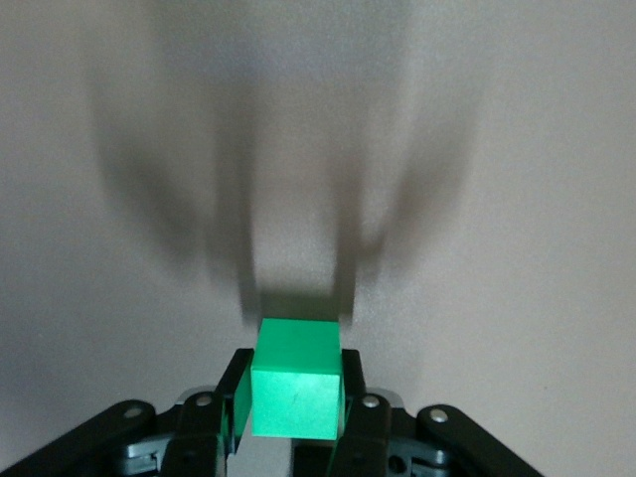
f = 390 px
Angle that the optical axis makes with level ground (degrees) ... 67
